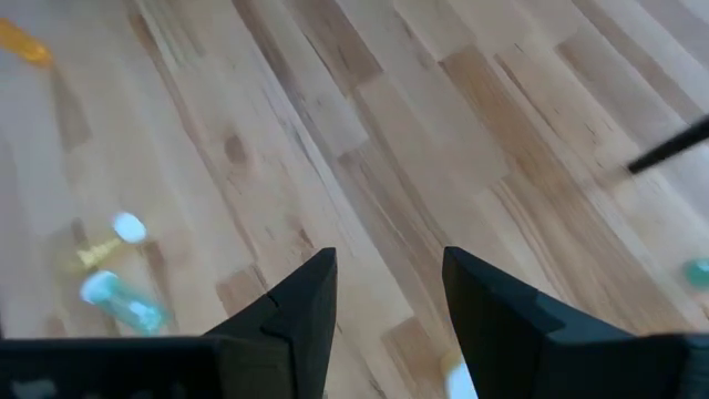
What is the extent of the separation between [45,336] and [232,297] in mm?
166

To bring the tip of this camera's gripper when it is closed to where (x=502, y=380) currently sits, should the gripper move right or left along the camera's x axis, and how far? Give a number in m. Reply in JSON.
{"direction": "right", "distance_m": 0.018}

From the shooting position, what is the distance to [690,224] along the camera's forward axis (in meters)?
0.271

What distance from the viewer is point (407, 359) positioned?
26.9cm

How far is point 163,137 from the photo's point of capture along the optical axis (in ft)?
1.103

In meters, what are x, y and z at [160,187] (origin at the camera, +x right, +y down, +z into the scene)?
(-0.183, -0.011, 0.324)

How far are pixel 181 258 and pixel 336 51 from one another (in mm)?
234

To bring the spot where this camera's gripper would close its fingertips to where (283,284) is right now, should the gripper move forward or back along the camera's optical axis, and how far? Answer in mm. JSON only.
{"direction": "back", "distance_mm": 30}

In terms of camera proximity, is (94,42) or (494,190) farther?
(94,42)

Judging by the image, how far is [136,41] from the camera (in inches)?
14.47

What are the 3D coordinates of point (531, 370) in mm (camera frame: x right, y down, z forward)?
(29, 30, 62)

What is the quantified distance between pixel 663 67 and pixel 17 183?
1.953ft

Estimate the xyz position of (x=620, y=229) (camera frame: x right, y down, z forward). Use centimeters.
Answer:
(20.0, 2.3, 27.5)

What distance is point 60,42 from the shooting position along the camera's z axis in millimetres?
377

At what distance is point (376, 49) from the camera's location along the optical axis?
13.19 inches

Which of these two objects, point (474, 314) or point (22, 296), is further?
point (22, 296)

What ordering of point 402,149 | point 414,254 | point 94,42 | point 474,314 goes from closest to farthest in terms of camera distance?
1. point 474,314
2. point 414,254
3. point 402,149
4. point 94,42

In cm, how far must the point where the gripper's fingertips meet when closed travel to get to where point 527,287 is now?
4.1

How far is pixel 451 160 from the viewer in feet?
0.992

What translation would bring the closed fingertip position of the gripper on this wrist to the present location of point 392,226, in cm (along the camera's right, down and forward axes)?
(1.5, 0.3, 18.5)

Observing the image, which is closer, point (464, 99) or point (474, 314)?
point (474, 314)

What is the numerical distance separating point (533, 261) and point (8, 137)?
50.3 cm

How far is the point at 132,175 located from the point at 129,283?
0.098 meters

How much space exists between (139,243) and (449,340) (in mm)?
274

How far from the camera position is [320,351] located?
80mm

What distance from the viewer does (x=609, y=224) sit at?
0.277 m

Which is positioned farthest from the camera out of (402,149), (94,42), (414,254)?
(94,42)
